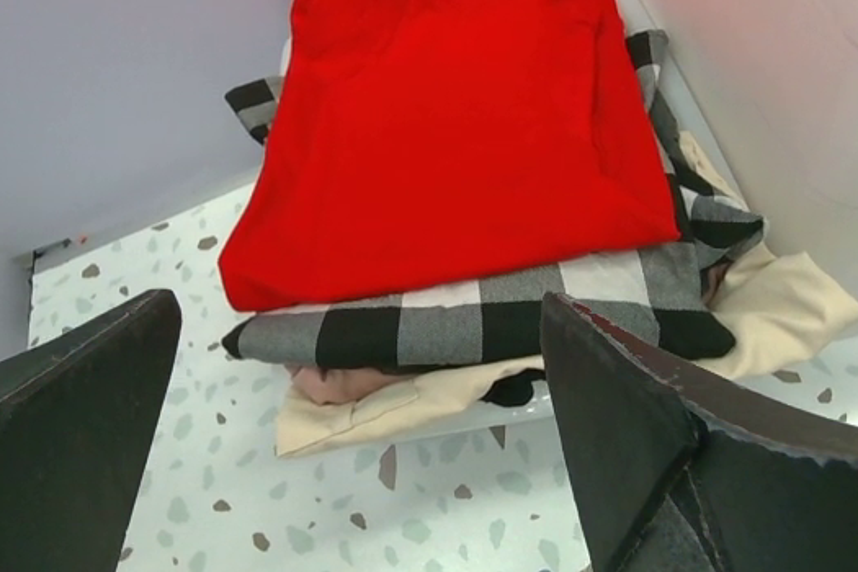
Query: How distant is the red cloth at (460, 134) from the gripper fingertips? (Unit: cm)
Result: around 25.4 cm
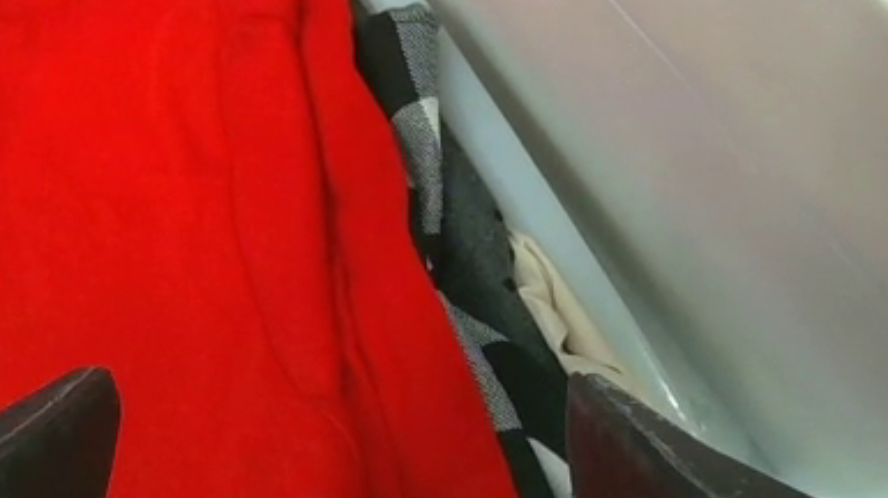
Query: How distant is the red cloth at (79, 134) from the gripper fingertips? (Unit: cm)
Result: around 18.9 cm
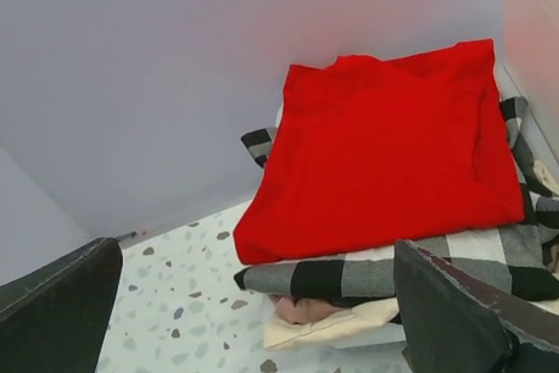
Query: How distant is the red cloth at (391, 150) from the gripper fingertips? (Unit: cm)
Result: around 34.6 cm
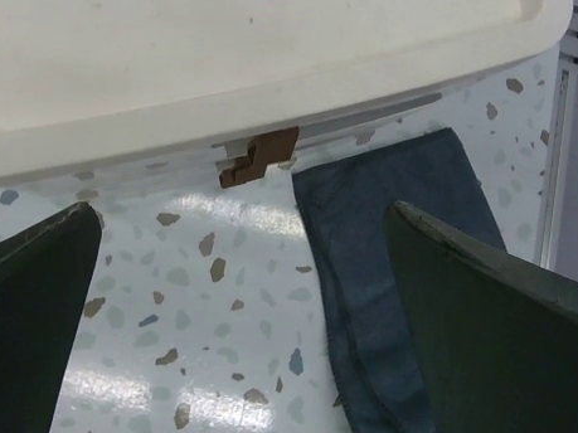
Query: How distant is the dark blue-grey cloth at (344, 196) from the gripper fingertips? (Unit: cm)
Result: around 29.6 cm
